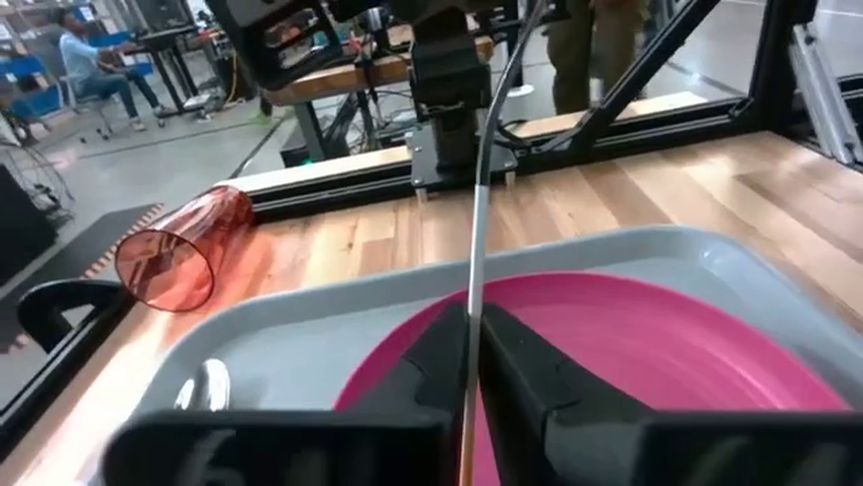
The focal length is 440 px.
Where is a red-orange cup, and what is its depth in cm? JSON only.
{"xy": [169, 261], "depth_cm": 42.3}
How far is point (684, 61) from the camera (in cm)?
316.2
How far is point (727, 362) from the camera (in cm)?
23.3
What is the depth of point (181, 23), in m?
4.502
